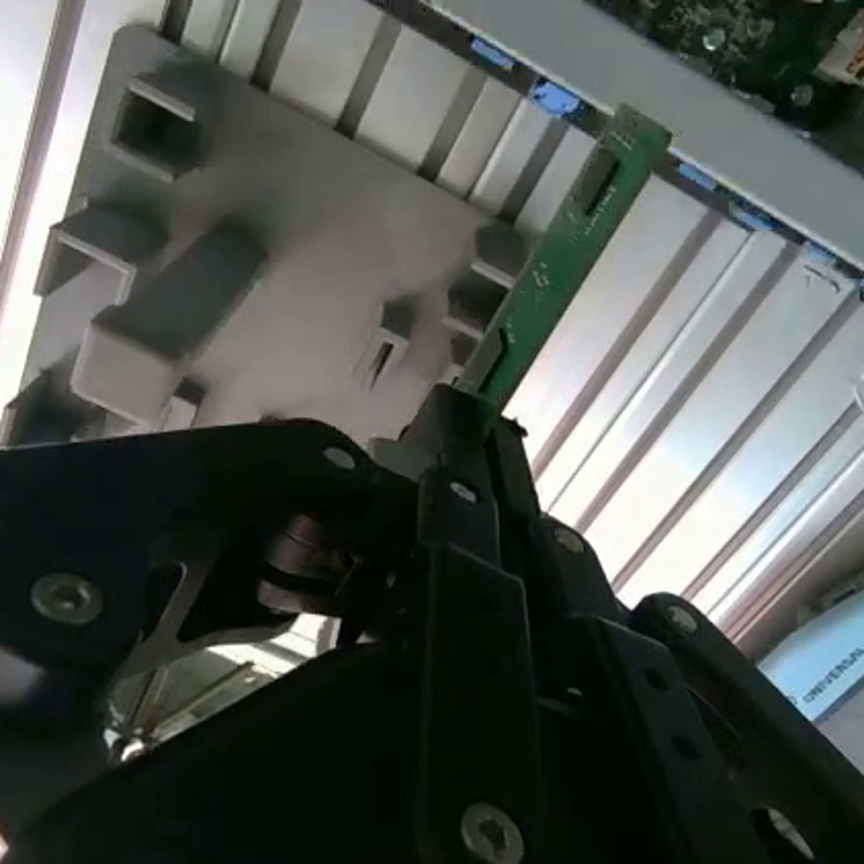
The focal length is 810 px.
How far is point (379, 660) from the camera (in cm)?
8.9
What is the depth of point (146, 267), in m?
0.343
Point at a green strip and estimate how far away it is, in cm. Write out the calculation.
Pixel: (629, 152)
Edges: (476, 392), (648, 120)
Span in the image = √((648 − 476)² + (392 − 120)²) = 322 px
Physical span ≈ 5.9 cm
Distance from the camera = focal length × physical span / span in the image = 810 × 5.9 / 322 = 14.8 cm
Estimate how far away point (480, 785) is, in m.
0.070
